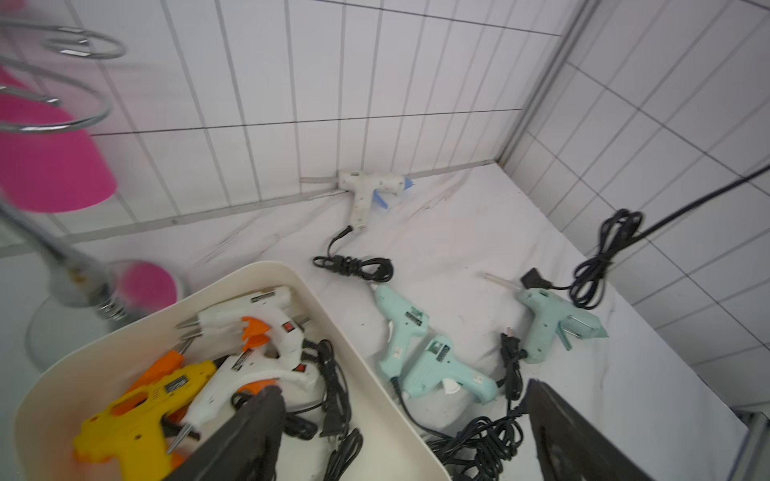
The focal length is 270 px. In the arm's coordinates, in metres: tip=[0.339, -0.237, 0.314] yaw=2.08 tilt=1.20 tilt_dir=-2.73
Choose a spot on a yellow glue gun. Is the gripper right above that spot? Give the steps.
Yellow glue gun: pixel (136, 416)
Spot straight below the gripper: (335, 460)
Error right in the picture ≈ -0.190 m
Error up in the picture ≈ 0.026 m
Picture right, in the arm's axes = (cos(yaw), sin(yaw)) = (cos(2.08), sin(2.08)) = (-0.487, 0.873)
Picture up, in the arm's axes = (-sin(yaw), cos(yaw)) = (-0.873, -0.487)
Move = error right × picture right + error up × picture up = -0.190 × (-0.487, 0.873) + 0.026 × (-0.873, -0.487) = (0.070, -0.179) m
New position = tip + move = (0.339, -0.237) + (0.070, -0.179) = (0.409, -0.416) m
Distance to move = √(0.070² + (-0.179)²) = 0.192 m
Lined up (within 0.02 m)? 0.192 ≥ 0.02, so no
